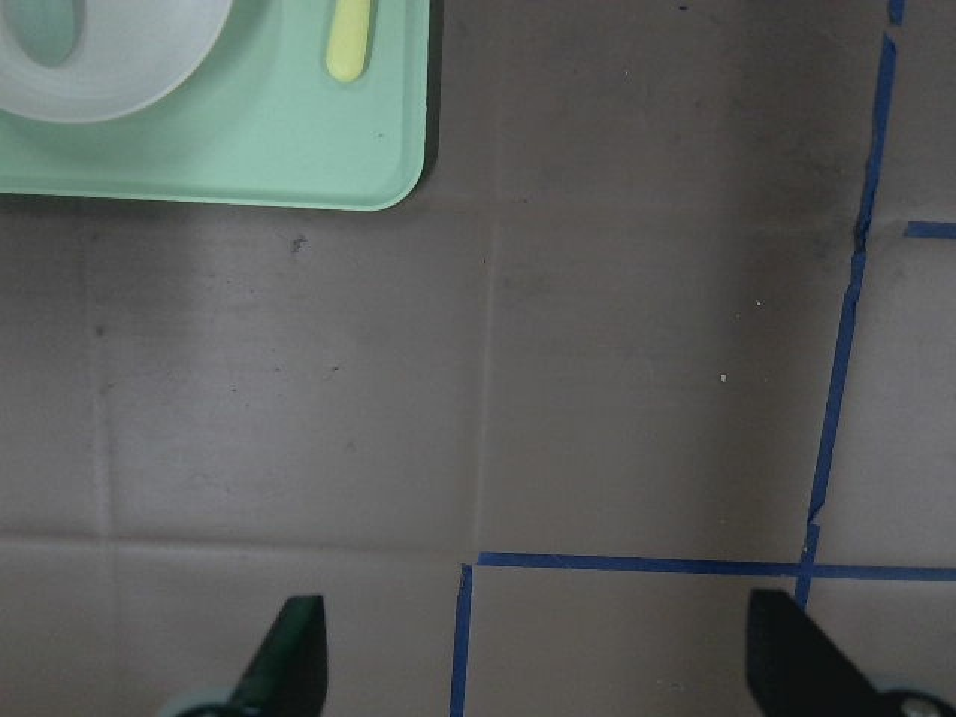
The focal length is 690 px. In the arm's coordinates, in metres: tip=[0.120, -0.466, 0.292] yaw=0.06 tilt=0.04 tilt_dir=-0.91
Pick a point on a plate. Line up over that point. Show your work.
Plate: pixel (138, 48)
Where the gripper would land: (490, 383)
Error right in the image ≈ -0.202 m
Error up in the image ≈ 0.205 m
Image right, in the arm's axes = (cos(yaw), sin(yaw)) = (cos(0.06), sin(0.06)) = (0.998, 0.060)
Image up, in the arm's axes = (-sin(yaw), cos(yaw)) = (-0.060, 0.998)
Move = error right × image right + error up × image up = -0.202 × (0.998, 0.060) + 0.205 × (-0.060, 0.998) = (-0.214, 0.192) m
Target = tip + move = (0.120, -0.466) + (-0.214, 0.192) = (-0.094, -0.274) m
Distance to move = √((-0.214)² + 0.192²) = 0.288 m
Lined up already (within 0.02 m)? 0.288 ≥ 0.02, so no
